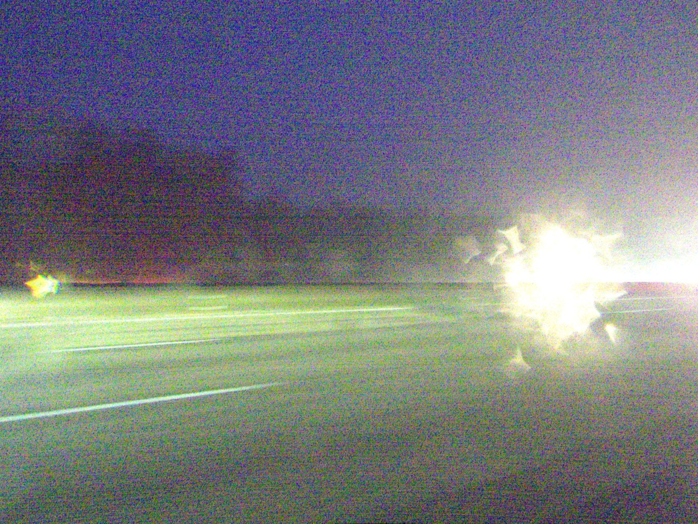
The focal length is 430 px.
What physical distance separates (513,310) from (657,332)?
4.92m

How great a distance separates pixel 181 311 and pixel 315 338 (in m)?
5.94

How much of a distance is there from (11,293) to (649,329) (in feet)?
52.8

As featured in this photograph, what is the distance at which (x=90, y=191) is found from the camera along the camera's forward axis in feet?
133

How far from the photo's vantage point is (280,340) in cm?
849

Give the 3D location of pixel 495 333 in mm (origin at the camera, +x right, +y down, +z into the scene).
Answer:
(3241, 1528, 9257)

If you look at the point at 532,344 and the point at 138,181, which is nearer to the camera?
the point at 532,344

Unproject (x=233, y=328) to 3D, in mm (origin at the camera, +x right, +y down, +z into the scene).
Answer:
(-2556, 1431, 9781)

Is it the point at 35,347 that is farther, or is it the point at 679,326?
the point at 679,326

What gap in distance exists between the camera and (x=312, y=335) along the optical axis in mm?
9194

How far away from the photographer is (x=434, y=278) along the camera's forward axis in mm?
21039

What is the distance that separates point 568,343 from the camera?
8247 millimetres

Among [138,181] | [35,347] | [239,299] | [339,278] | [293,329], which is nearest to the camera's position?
[35,347]

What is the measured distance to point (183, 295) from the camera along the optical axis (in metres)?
13.3

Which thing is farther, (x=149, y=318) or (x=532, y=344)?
(x=149, y=318)

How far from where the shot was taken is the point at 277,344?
8.04 m

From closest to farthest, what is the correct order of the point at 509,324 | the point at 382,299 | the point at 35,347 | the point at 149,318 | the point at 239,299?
the point at 35,347, the point at 509,324, the point at 149,318, the point at 239,299, the point at 382,299

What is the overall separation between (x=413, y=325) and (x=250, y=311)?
503 cm

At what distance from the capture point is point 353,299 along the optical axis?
15660 millimetres

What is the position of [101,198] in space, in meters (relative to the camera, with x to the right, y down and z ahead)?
(-22.30, -5.50, 40.70)

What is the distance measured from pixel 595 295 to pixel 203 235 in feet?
122

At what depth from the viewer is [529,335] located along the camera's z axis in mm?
9156

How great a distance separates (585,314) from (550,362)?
7.55 meters
